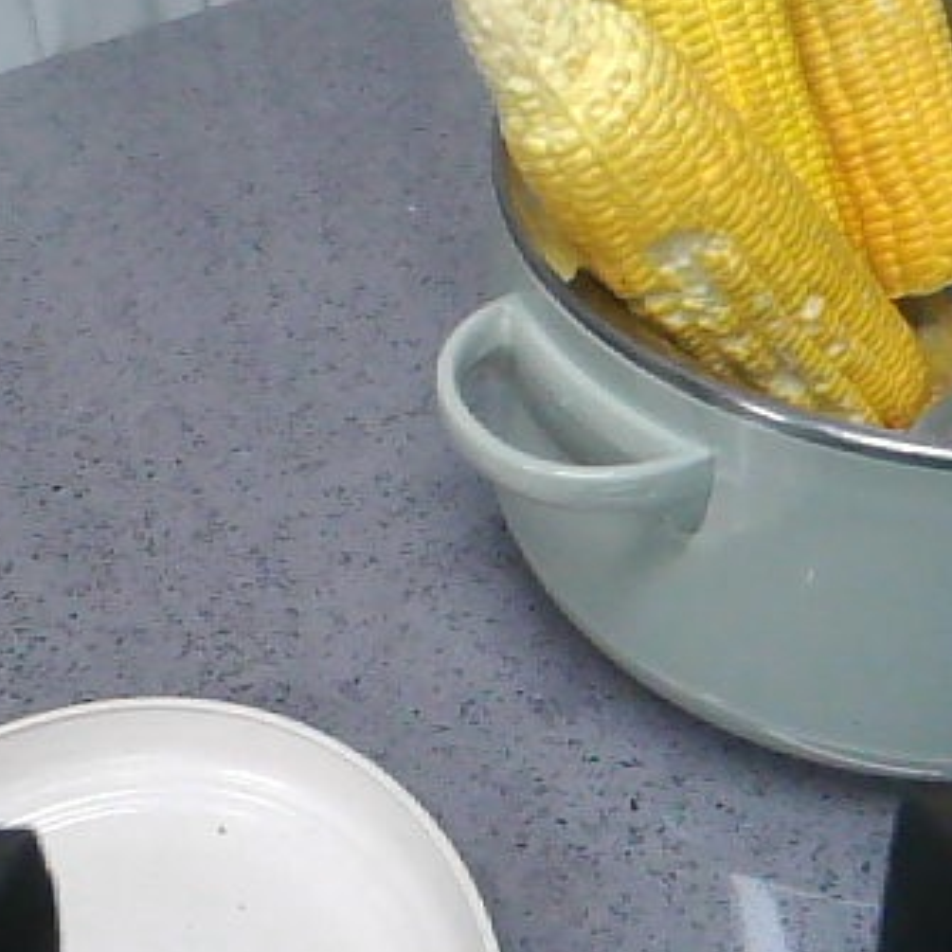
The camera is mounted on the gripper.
Suppose a sheet of paper hides the photo's left half. Would most of the pot located at (902, 603) be hidden?

no

Once the photo is flipped left to right, which side of the frame holds the pot located at (902, 603), right or left?

left

